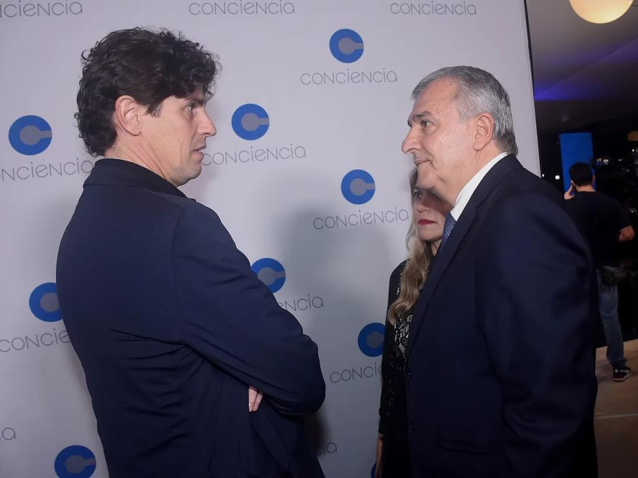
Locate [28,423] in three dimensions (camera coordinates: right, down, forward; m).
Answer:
(-1.08, 0.68, 1.79)

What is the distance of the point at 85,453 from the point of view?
183 cm

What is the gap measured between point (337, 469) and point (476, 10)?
2087 millimetres

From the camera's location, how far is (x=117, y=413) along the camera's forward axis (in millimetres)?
1016

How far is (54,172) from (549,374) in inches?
70.5

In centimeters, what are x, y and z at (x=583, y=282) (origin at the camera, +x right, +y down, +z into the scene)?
(54, 9, 95)

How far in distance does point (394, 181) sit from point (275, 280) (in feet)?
2.15

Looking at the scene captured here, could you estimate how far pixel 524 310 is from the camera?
0.91 m

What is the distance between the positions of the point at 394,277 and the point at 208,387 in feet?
3.17

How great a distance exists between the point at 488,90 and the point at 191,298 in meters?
0.90

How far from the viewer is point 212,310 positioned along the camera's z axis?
95 cm

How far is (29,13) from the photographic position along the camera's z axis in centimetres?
181

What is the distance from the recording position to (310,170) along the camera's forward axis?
6.41 feet

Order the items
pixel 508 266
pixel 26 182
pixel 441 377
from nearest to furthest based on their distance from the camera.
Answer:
pixel 508 266 < pixel 441 377 < pixel 26 182

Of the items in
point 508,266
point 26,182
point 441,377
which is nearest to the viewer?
point 508,266

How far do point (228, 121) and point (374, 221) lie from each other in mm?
726

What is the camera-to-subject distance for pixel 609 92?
804 cm

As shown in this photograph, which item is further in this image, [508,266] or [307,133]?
[307,133]

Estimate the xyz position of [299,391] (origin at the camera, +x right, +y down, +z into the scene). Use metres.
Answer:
(-0.04, 0.33, 1.04)

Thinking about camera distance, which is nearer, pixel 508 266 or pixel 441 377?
pixel 508 266

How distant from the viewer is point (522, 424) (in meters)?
0.93

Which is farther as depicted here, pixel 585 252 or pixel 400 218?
pixel 400 218

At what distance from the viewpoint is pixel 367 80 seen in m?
2.02
